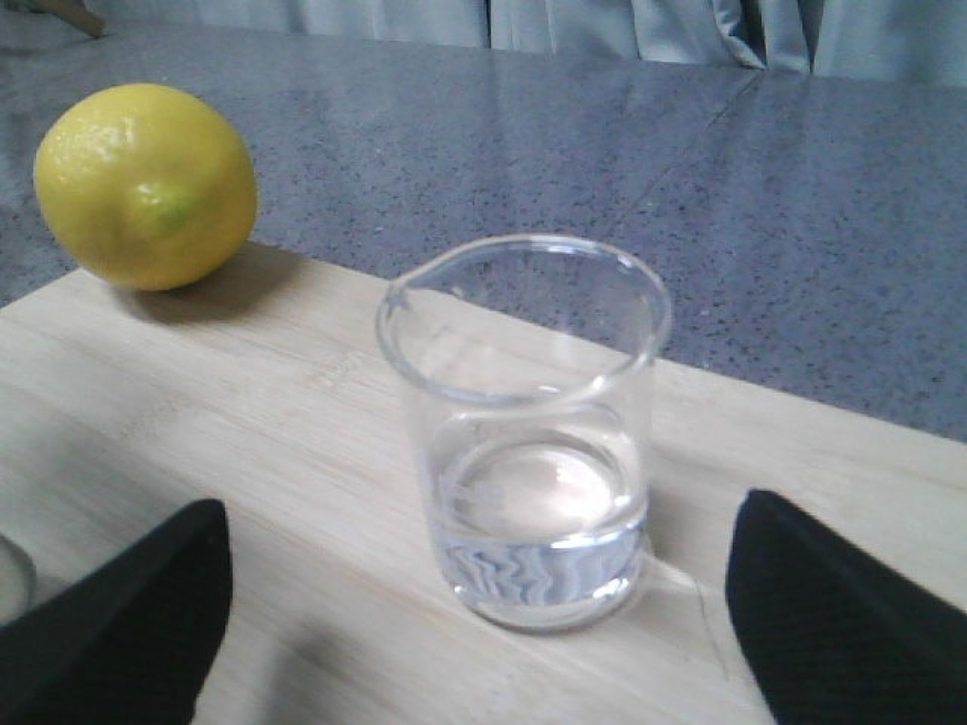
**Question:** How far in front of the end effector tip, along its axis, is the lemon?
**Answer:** 5 inches

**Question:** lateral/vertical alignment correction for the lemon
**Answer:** left 4 inches, up 2 inches

